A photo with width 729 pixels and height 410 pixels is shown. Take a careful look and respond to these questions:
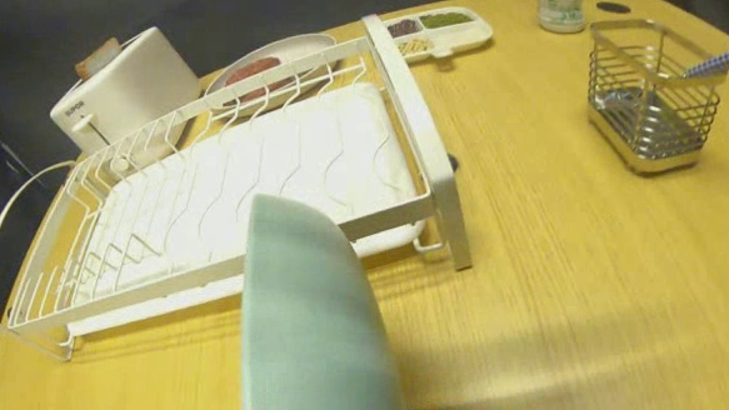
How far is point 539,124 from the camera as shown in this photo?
331 mm

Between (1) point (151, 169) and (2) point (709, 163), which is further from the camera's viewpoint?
(1) point (151, 169)

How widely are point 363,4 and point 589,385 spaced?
804 millimetres

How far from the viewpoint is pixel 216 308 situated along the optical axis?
0.953 ft

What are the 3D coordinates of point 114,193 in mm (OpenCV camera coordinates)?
(-319, -28, 456)

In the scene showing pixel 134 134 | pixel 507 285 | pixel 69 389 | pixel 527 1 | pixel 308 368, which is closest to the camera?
pixel 308 368

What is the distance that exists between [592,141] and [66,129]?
0.57 m

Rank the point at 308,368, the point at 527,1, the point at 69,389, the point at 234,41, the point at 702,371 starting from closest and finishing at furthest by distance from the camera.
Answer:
the point at 308,368 → the point at 702,371 → the point at 69,389 → the point at 527,1 → the point at 234,41

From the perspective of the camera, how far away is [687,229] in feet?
0.70

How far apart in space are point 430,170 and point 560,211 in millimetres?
130

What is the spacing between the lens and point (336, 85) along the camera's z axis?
0.48m

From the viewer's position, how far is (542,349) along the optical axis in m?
0.20

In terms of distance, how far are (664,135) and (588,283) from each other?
0.492 ft

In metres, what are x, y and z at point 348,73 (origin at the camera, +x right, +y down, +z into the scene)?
(-0.021, -0.192, 0.495)

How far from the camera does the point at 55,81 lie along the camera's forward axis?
0.68 meters

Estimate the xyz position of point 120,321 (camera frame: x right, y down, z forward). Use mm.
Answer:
(-217, 110, 301)

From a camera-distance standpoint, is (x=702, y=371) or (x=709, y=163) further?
(x=709, y=163)

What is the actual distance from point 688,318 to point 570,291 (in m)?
0.08

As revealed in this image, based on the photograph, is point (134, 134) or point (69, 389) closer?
point (69, 389)

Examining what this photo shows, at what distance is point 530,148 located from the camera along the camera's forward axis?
313mm

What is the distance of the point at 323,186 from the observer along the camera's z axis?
345 mm

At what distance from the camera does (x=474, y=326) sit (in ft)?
0.72

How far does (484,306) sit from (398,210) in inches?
3.49
